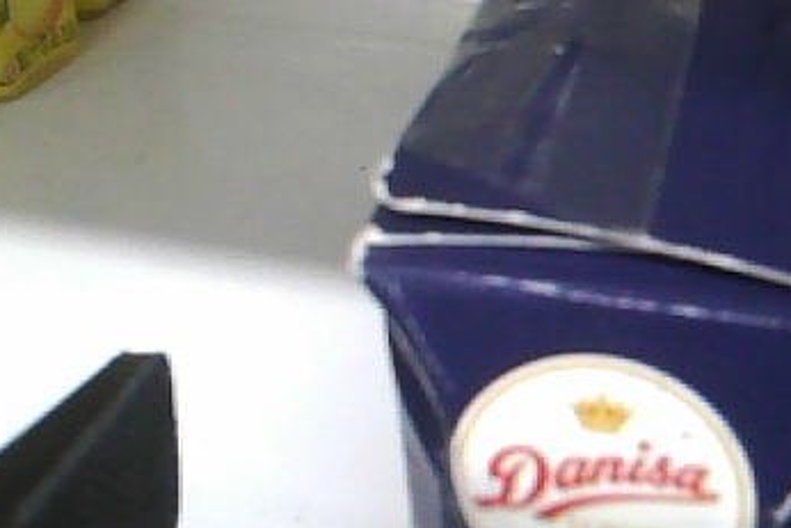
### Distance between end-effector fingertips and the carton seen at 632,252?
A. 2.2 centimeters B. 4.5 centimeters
B

